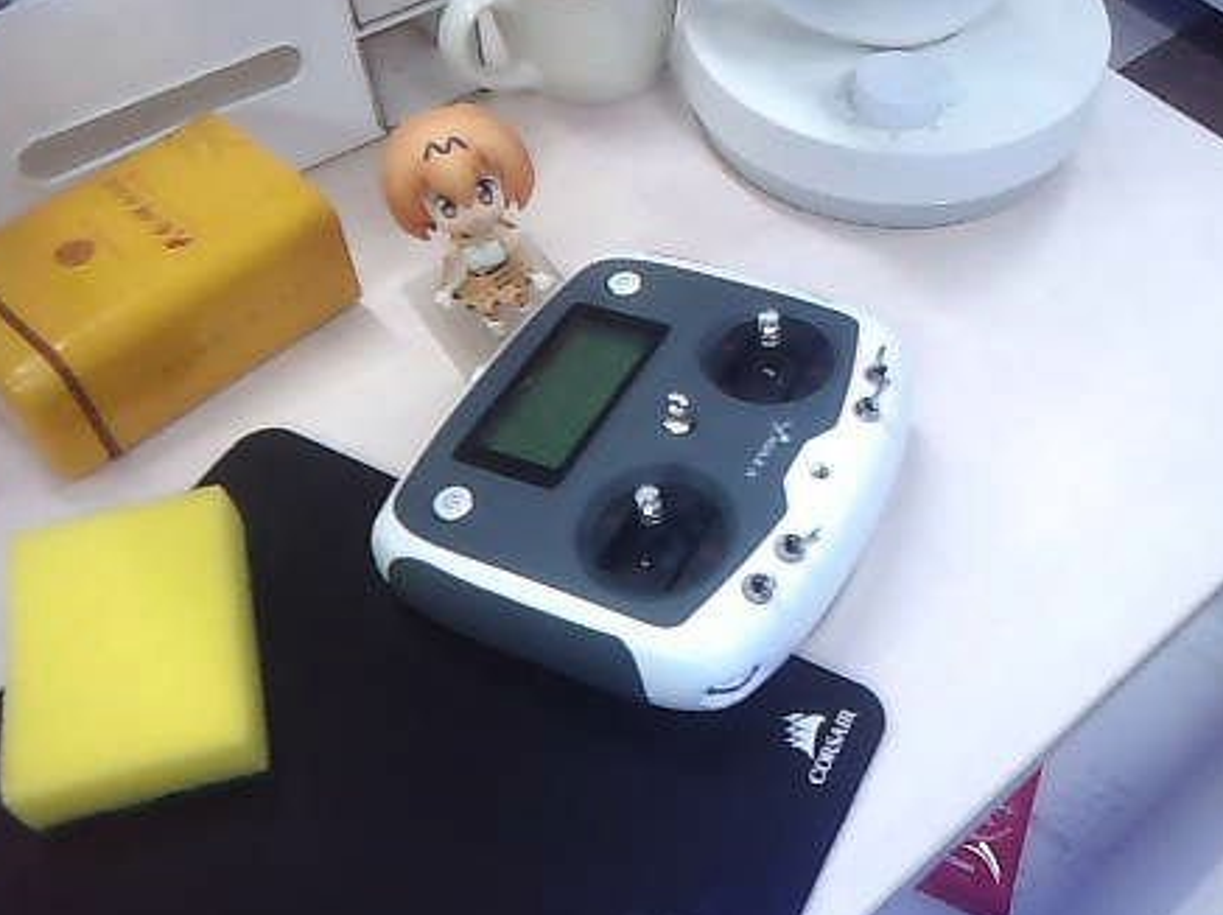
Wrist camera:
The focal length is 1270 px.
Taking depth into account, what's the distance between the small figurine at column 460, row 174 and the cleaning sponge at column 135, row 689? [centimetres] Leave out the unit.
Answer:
20.7
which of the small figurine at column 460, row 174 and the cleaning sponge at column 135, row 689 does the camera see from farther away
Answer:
small figurine
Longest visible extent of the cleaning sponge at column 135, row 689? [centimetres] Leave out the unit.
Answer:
10.0
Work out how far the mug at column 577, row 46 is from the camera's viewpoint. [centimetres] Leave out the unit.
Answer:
59.8
